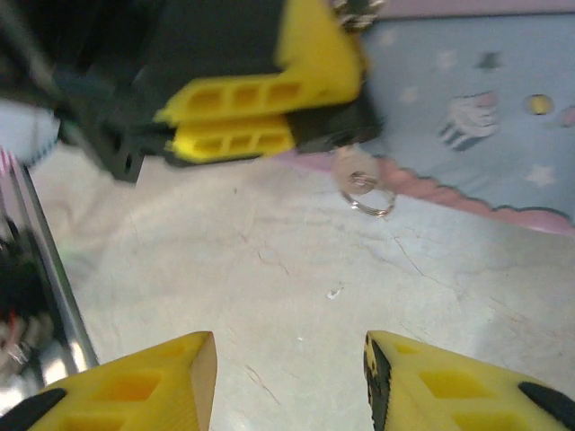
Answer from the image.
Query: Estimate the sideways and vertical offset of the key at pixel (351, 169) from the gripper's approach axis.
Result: right: 22 mm, up: 33 mm
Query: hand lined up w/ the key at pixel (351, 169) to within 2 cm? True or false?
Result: false
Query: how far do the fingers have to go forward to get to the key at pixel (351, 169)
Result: 50 mm
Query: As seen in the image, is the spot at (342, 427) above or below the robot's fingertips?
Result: below
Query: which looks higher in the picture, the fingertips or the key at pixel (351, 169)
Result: the key at pixel (351, 169)
